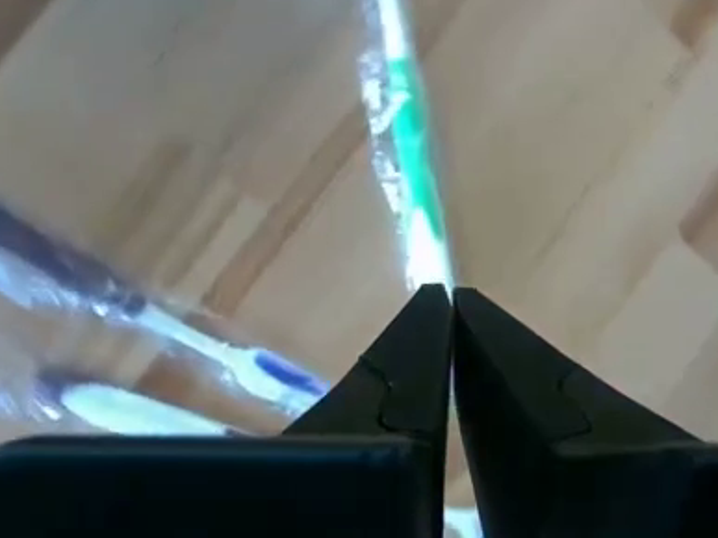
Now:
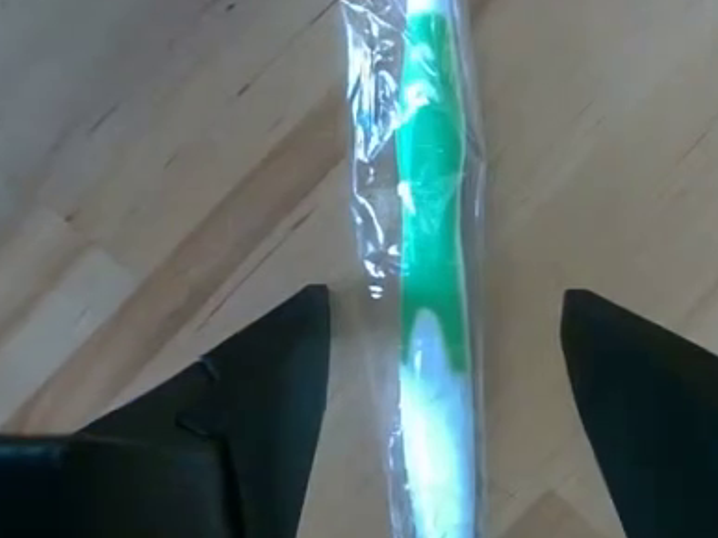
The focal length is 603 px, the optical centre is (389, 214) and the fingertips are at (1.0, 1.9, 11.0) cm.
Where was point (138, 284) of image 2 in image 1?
[268, 211]
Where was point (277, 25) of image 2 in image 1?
[328, 73]
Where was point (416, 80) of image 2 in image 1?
[399, 90]
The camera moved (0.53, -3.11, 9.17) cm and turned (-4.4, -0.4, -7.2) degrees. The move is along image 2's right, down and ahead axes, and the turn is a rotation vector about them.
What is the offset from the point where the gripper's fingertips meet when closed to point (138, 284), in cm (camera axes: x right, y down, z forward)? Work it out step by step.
Match in image 1: (268, 211)
Lens distortion: small
Without the rotation = (268, 211) rotated by (4.4, 0.4, 7.2) degrees = (276, 150)
Shift in x = 276 - 138 = 138 px
Pixels from centre = 276 - 389 = -113 px
Depth = (focal length * move right - pixels from centre * move ahead) / shift = (603 * 0.53 - (-113) * 9.17) / 138 = (319.59 - (-1036.21)) / 138 = 1355.8 / 138 = 9.8 cm
Right of the camera = (x - centre x) * depth / focal length = (138 - 389) * 9.8 / 603 = -4.1 cm
Down from the camera = (y - centre y) * depth / focal length = (284 - 214) * 9.8 / 603 = 1.1 cm
From the fingertips = (right, down, depth) - fingertips = (-4.1, 1.1, 9.8) - (1.0, 1.9, 11.0) = (-5.1, -0.8, -1.2) cm
Between the fingers? no
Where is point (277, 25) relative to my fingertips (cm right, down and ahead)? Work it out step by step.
Match in image 1: (328, 73)
Lens distortion: small
Without the rotation = (328, 73) rotated by (4.4, 0.4, 7.2) degrees = (352, 17)
Shift in x = 352 - 277 = 75 px
Pixels from centre = 352 - 389 = -37 px
Depth = (focal length * move right - pixels from centre * move ahead) / shift = (603 * 0.53 - (-37) * 9.17) / 75 = (319.59 - (-339.29)) / 75 = 658.88 / 75 = 8.8 cm
Right of the camera = (x - centre x) * depth / focal length = (277 - 389) * 8.8 / 603 = -1.6 cm
Down from the camera = (y - centre y) * depth / focal length = (25 - 214) * 8.8 / 603 = -2.8 cm
From the fingertips = (right, down, depth) - fingertips = (-1.6, -2.8, 8.8) - (1.0, 1.9, 11.0) = (-2.6, -4.7, -2.2) cm
Between the fingers? no
